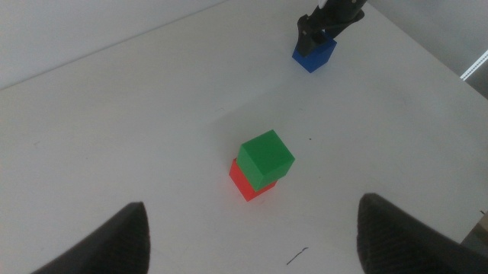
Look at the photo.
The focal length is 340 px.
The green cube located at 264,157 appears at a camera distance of 42.9cm.
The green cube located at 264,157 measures 6.9cm across.
